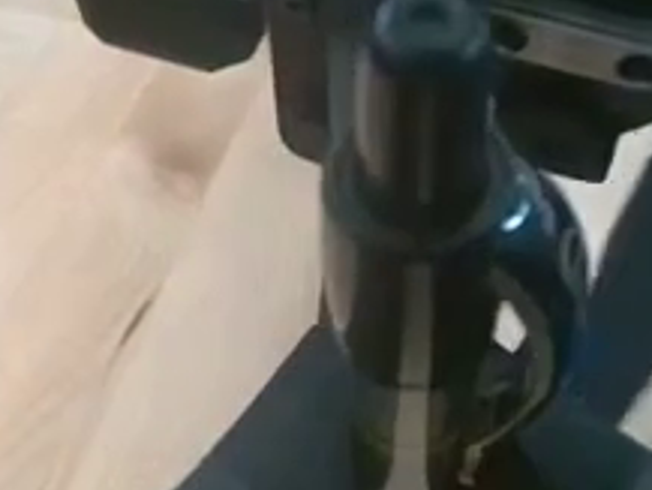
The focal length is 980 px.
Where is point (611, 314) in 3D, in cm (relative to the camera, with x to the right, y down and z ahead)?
(3.4, 0.8, 11.7)

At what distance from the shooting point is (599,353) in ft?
0.38

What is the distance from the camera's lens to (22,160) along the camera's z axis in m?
0.39

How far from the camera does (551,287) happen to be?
0.230ft

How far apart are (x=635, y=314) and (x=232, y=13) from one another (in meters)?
0.10

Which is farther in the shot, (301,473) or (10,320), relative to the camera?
(10,320)

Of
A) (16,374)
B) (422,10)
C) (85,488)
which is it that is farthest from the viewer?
(16,374)

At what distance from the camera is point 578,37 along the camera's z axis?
151 mm

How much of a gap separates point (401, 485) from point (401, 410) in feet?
0.04

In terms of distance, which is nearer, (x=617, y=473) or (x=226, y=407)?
(x=617, y=473)

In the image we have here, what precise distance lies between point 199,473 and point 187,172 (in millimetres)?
330

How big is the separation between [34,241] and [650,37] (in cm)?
26.0

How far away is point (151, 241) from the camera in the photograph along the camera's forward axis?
0.36 m

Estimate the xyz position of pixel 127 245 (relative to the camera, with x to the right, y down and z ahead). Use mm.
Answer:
(-74, 0, 359)

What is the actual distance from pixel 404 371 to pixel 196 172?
0.33 m

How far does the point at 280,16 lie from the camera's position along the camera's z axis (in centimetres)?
14.9

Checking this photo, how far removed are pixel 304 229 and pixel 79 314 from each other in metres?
0.09

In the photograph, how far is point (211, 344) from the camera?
12.88 inches

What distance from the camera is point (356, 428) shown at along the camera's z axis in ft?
0.26

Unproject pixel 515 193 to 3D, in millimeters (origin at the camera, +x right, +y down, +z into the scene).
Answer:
(13, -3, 66)

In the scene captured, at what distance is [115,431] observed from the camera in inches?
11.67

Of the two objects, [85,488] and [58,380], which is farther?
[58,380]

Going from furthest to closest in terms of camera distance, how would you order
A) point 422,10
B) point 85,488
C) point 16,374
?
point 16,374
point 85,488
point 422,10
